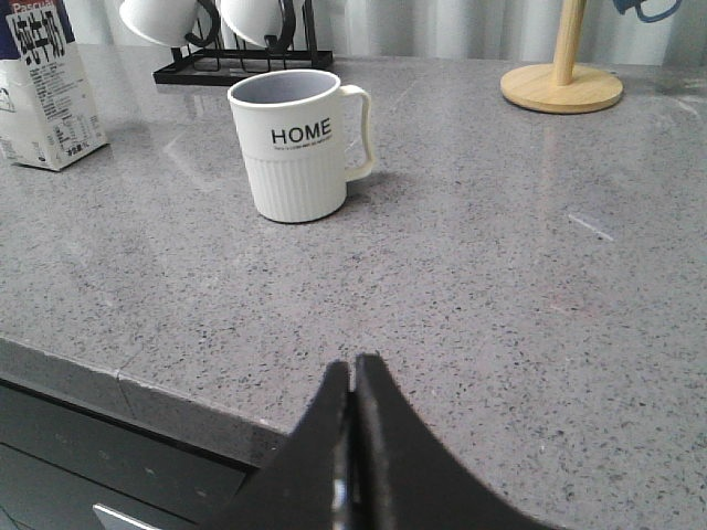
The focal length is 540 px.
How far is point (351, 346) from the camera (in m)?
0.311
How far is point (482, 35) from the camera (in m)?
0.749
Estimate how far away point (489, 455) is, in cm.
24.8
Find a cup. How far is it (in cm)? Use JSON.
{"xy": [288, 110], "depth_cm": 36.6}
